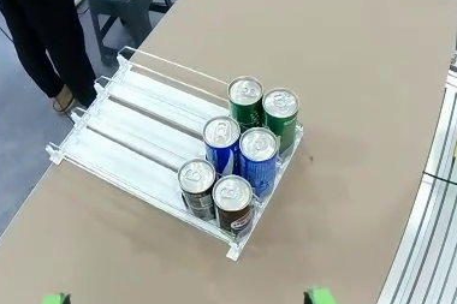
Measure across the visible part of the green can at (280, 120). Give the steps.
Real size ≈ 4.5 cm
Edge pixels: (265, 120), (296, 120)
Size in pixels = 296 − 265 = 31 px
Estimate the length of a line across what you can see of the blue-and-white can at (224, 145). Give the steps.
Real size ≈ 4.4 cm
Edge pixels: (206, 145), (238, 145)
Size in pixels = 238 − 206 = 32 px
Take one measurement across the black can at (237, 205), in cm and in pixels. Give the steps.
Real size ≈ 4.7 cm
Edge pixels: (215, 205), (251, 205)
Size in pixels = 251 − 215 = 36 px
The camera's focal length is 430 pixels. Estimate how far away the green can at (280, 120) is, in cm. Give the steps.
Distance = focal length × real size ÷ size in pixels = 430 × 4.5 ÷ 31 = 62.4 cm
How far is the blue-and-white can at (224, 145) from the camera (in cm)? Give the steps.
Distance = focal length × real size ÷ size in pixels = 430 × 4.4 ÷ 32 = 59.1 cm
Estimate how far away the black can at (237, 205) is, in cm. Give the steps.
Distance = focal length × real size ÷ size in pixels = 430 × 4.7 ÷ 36 = 56.1 cm
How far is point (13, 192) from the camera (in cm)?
178.3
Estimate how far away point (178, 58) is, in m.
0.833
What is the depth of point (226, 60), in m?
0.816
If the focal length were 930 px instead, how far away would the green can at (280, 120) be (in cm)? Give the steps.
Distance = focal length × real size ÷ size in pixels = 930 × 4.5 ÷ 31 = 135.0 cm
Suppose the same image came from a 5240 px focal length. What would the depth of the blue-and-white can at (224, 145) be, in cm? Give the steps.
Distance = focal length × real size ÷ size in pixels = 5240 × 4.4 ÷ 32 = 720.5 cm
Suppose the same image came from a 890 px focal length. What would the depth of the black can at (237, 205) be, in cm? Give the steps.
Distance = focal length × real size ÷ size in pixels = 890 × 4.7 ÷ 36 = 116.2 cm
